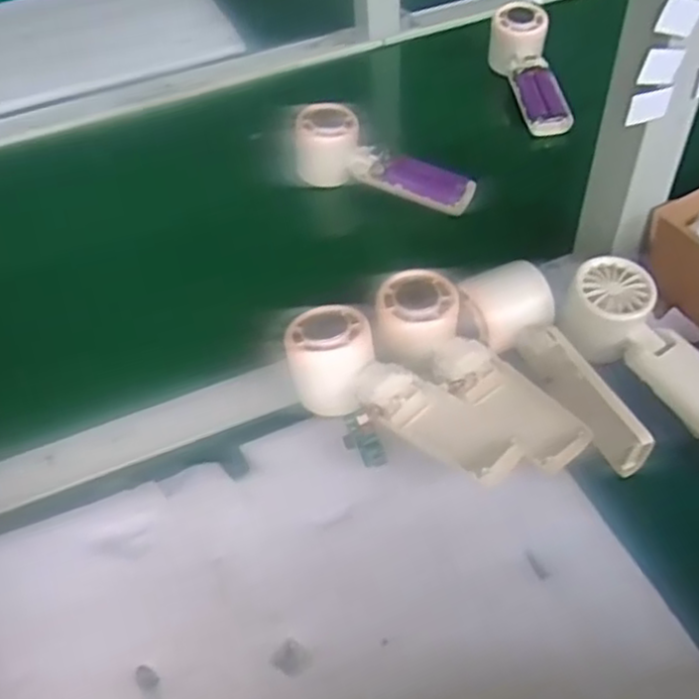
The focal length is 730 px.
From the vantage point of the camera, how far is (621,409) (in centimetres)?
43.2

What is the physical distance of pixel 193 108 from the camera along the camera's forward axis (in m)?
0.780

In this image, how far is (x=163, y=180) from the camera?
31.94 inches

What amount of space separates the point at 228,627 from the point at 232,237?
52.1cm

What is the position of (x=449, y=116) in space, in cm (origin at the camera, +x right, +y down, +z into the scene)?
(11.1, -25.8, 80.9)

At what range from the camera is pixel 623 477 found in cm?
44.9

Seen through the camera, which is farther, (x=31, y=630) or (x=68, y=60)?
(x=68, y=60)

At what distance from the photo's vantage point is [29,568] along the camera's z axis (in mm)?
428

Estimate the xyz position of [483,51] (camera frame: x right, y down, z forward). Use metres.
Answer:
(0.138, -0.308, 0.753)

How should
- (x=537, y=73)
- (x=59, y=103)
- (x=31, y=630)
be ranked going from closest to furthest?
(x=31, y=630)
(x=537, y=73)
(x=59, y=103)

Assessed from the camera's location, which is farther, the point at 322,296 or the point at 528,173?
the point at 322,296

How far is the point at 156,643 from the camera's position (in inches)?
15.64

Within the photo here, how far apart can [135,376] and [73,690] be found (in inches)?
21.04

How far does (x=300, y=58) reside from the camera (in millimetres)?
783

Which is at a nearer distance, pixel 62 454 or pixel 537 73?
pixel 62 454

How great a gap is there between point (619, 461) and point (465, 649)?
0.499 feet

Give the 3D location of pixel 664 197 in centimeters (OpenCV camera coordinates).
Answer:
(21.9, -10.5, 50.6)

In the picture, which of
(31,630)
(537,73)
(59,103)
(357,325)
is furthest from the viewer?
(59,103)

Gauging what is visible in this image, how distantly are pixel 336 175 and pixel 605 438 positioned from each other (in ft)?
1.094

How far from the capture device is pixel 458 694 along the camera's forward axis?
14.57 inches

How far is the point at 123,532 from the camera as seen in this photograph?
442mm

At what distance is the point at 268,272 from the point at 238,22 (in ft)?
1.370

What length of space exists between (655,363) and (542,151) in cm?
32.4
